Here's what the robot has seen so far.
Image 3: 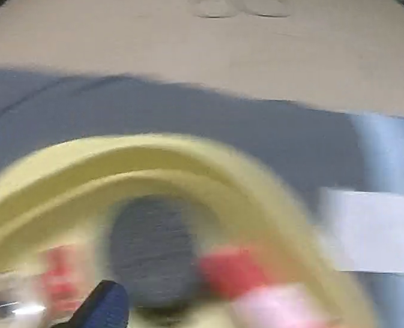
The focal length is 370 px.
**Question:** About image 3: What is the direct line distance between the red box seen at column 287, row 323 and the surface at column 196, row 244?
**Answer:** ~6.2 cm

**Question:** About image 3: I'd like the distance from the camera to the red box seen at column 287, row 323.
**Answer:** ~16.4 cm

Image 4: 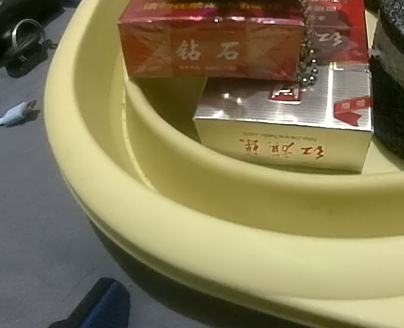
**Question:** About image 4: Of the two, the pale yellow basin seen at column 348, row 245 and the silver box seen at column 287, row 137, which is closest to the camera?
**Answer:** the pale yellow basin

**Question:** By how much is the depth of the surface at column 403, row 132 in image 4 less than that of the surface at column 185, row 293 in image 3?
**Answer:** 7.0 cm

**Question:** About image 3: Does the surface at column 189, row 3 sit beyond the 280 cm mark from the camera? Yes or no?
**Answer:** no

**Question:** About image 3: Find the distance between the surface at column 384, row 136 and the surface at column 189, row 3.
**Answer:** ~112.0 cm

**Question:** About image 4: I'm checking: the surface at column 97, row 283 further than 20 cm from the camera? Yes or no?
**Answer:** no

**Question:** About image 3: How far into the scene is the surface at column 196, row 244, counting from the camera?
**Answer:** ~19.0 cm

